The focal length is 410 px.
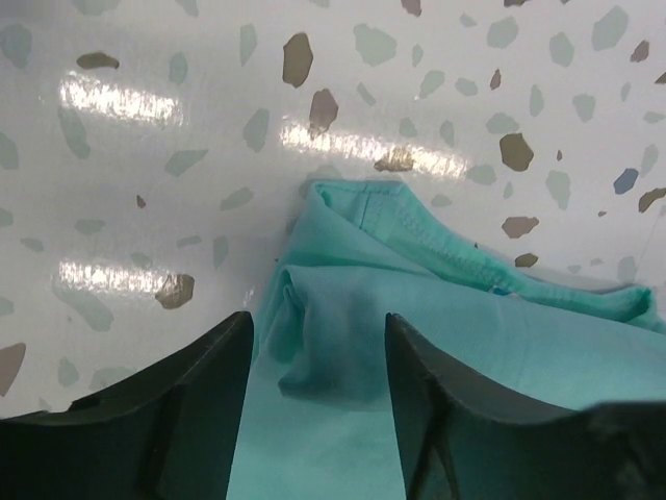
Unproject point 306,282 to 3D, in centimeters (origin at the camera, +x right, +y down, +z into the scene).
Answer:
(-1.2, 1.1, 14.7)

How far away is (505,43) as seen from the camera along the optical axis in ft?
0.594

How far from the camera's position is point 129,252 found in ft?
0.567

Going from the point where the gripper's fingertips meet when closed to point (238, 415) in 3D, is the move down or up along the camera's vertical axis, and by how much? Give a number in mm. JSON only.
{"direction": "down", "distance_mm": 26}

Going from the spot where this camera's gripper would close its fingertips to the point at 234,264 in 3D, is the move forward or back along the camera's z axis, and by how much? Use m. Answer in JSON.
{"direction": "forward", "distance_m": 0.036}

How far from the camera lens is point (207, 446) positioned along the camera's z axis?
96 millimetres

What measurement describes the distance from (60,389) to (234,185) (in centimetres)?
12.3

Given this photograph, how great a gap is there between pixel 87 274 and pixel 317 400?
0.112 m

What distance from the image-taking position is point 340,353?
0.485 ft

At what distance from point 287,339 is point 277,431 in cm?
4.4

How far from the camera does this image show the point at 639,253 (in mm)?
233

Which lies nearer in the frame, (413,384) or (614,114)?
(413,384)

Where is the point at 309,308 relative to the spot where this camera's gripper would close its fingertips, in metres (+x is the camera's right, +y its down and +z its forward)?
(-0.003, -0.005, -0.003)

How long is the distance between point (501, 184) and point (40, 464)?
0.202 metres

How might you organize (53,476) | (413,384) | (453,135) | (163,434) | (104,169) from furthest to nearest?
(453,135), (104,169), (413,384), (163,434), (53,476)

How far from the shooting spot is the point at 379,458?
0.585 feet

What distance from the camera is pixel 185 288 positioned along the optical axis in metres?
0.183

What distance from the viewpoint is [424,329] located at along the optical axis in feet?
0.530

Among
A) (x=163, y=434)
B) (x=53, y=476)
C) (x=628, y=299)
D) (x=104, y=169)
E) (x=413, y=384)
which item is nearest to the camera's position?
(x=53, y=476)

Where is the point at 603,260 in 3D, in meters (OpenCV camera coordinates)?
(0.150, 0.004, 0.229)

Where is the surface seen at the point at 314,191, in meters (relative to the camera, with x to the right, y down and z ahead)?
(-0.011, -0.026, 0.173)

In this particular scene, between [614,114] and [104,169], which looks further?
[614,114]

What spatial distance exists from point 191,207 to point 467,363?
13.1cm

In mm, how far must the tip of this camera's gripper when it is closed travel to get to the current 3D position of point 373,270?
34

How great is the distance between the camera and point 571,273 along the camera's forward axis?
0.743 feet

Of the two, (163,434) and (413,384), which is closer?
(163,434)

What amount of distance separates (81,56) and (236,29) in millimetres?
58
